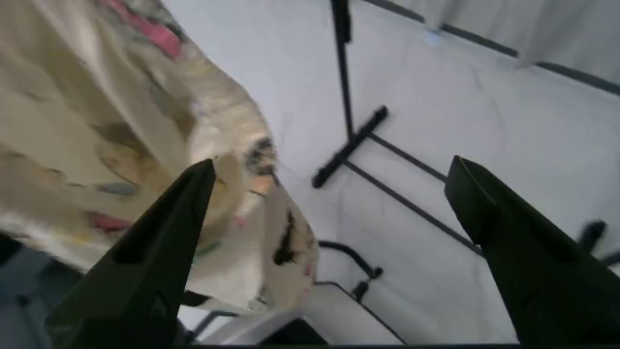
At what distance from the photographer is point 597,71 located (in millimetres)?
1050

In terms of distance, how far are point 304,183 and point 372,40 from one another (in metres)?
0.76

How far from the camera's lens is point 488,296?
2.758 feet

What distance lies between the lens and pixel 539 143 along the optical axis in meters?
1.02

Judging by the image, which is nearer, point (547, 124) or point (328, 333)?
point (328, 333)

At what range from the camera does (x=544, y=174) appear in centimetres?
97.2

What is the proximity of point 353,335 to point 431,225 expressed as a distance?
47.5 cm

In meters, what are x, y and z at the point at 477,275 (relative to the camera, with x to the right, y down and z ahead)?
(0.480, 0.284, 0.870)

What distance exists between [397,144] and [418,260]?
0.41m

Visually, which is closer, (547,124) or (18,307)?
(18,307)

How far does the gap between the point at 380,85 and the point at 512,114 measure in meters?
0.49

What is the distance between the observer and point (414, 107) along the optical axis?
1.19 m

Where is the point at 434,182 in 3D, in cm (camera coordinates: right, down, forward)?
(42.1, 2.5, 102.8)

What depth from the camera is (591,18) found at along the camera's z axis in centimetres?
98.2

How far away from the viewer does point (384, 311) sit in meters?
0.88

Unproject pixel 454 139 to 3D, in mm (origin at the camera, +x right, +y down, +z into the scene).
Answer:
(521, -126, 1093)

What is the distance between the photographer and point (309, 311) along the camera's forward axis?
660mm

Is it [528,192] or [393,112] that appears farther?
[393,112]

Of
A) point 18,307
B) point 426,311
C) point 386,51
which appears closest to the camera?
point 18,307

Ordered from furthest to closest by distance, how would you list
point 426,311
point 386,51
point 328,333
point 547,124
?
point 386,51 → point 547,124 → point 426,311 → point 328,333

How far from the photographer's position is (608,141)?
98.2cm

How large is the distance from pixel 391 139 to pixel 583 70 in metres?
0.70

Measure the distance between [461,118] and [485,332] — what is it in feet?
2.30
